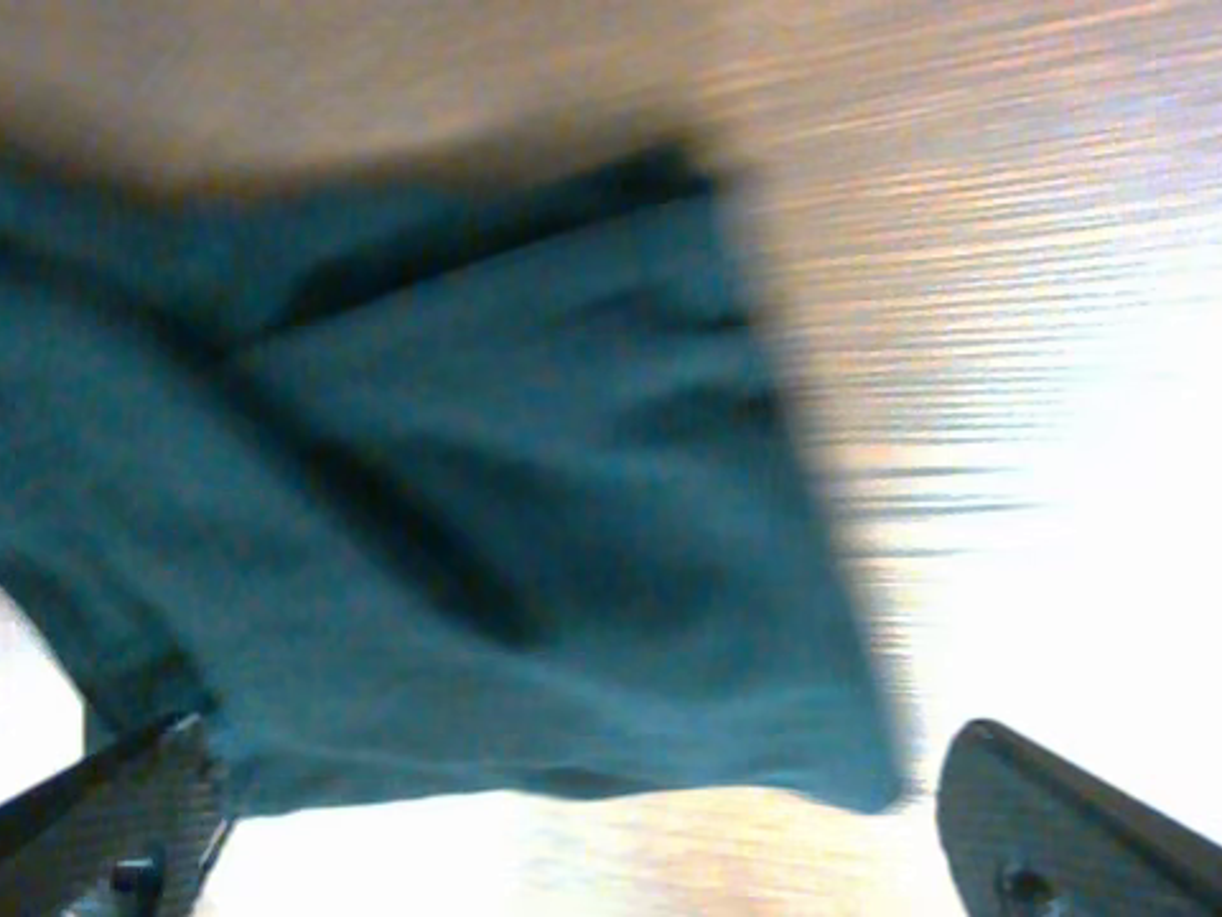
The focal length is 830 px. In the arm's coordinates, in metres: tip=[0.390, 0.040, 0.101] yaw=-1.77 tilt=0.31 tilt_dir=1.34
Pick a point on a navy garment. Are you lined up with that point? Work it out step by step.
Navy garment: at (344, 441)
Spot straight below the gripper: (726, 428)
Error right in the image ≈ -0.096 m
Error up in the image ≈ -0.013 m
Image right, in the arm's axes = (cos(yaw), sin(yaw)) = (cos(-1.77), sin(-1.77)) = (-0.198, -0.980)
Image up, in the arm's axes = (-sin(yaw), cos(yaw)) = (0.980, -0.198)
Move = error right * image right + error up * image up = -0.096 * (-0.198, -0.980) + (-0.013) * (0.980, -0.198) = (0.006, 0.097) m
Goal = tip + move = (0.390, 0.040) + (0.006, 0.097) = (0.396, 0.137) m
Length of the move = sqrt(0.006^2 + 0.097^2) = 0.097 m
Lined up (within 0.02 m)? 0.097 >= 0.02, so no
